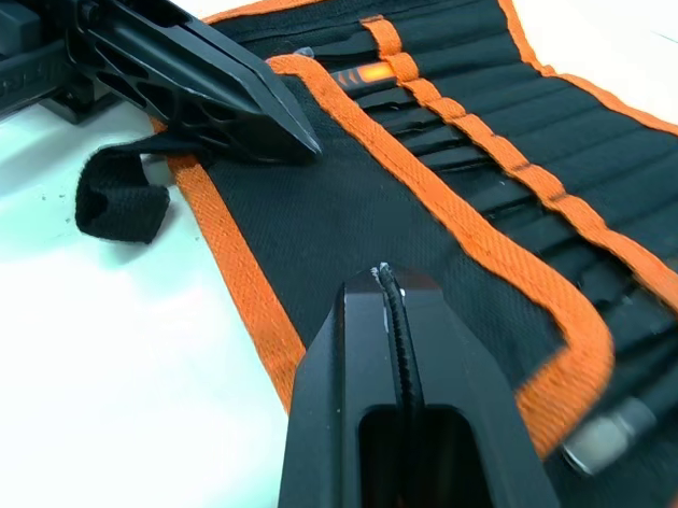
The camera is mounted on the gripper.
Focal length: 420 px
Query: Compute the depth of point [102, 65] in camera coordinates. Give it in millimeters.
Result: Approximately 124 mm.
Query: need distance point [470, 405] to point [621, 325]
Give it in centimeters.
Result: Approximately 6.5 cm.
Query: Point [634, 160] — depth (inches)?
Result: Approximately 5.8 in.
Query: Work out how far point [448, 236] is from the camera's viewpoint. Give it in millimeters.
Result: Approximately 120 mm.
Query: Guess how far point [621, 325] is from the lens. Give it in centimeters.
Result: Approximately 10.0 cm.
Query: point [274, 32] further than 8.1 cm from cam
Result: Yes.
